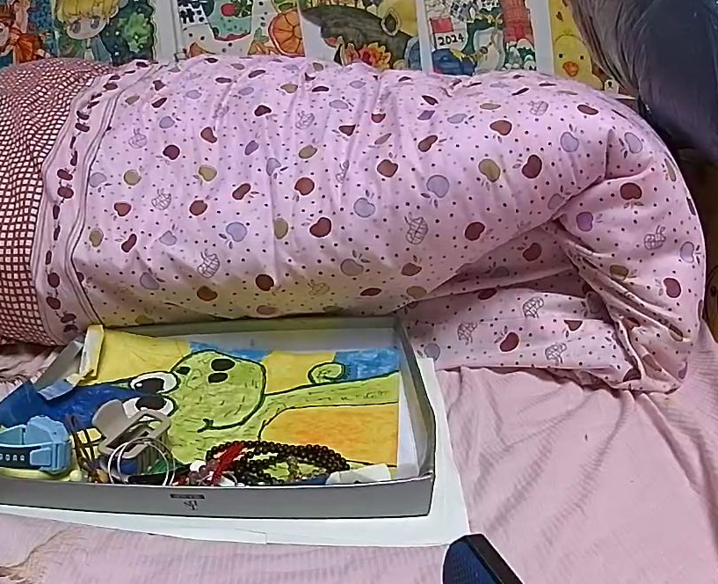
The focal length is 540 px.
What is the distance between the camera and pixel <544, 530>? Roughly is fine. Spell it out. thirty-one centimetres
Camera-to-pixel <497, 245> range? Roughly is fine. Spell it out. forty-nine centimetres
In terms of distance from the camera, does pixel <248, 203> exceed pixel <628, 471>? yes
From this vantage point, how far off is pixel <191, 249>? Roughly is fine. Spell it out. forty-eight centimetres
